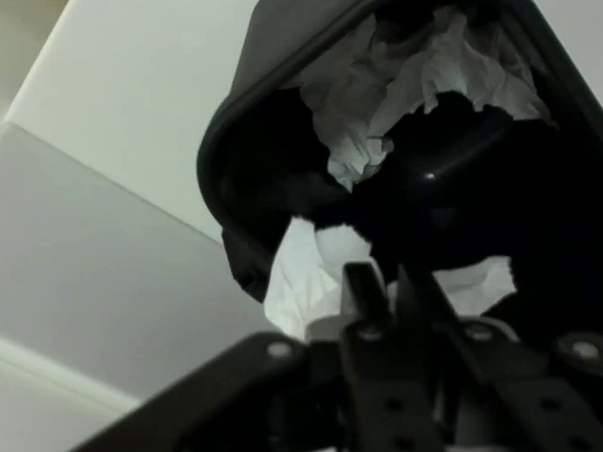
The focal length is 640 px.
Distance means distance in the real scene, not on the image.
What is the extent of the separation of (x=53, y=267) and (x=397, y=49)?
22.0cm

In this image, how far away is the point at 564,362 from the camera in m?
0.121

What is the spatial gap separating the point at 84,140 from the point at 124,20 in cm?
8.7

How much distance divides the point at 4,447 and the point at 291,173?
184 mm

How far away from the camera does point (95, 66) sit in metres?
0.370

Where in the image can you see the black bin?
(305, 17)

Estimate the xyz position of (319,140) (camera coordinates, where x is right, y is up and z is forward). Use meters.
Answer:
(0.009, 0.046, 0.348)

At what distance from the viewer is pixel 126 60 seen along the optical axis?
1.209 feet

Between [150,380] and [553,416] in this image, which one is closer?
[553,416]

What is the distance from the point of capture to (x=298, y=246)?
7.61 inches

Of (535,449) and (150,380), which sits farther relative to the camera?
(150,380)

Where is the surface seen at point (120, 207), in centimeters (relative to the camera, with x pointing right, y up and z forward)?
(-11.9, 1.2, 41.6)

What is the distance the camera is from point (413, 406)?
0.098 meters

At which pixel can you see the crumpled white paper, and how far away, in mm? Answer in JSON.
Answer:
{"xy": [314, 270], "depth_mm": 183}

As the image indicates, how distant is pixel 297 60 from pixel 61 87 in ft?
0.778

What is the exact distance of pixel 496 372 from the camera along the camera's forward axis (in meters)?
0.113

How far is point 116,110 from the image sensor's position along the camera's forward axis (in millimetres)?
389

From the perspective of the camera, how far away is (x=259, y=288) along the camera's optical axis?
0.272 metres

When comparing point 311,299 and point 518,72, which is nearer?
point 311,299
